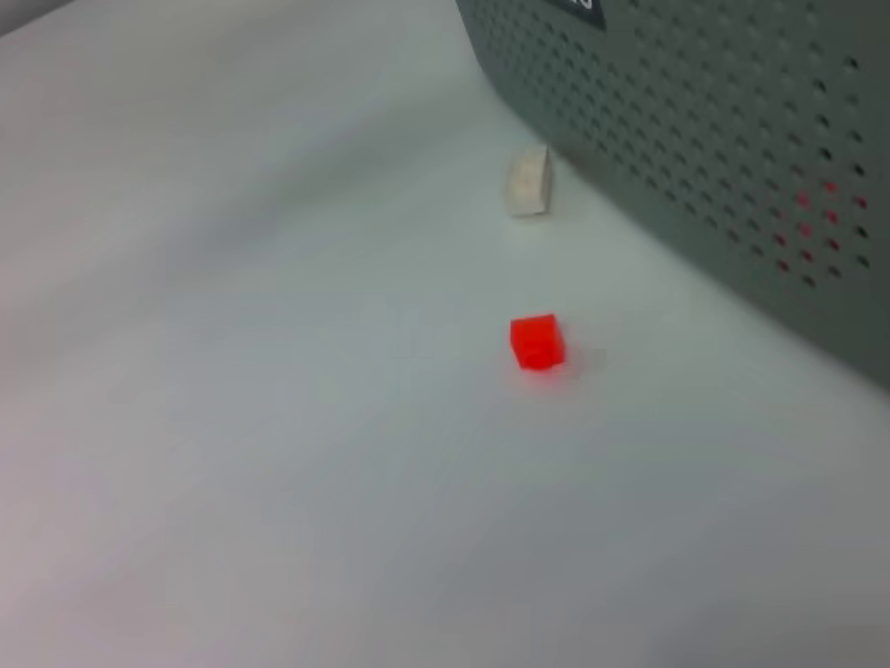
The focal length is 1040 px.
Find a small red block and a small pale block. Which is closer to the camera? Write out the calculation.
Small red block: at (537, 335), depth ≈ 35.5 cm
Small pale block: at (528, 178), depth ≈ 42.3 cm
Depths: 35.5 < 42.3
Closer to the camera: small red block
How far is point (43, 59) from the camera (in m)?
0.659
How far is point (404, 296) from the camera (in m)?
0.408
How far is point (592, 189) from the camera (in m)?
0.421
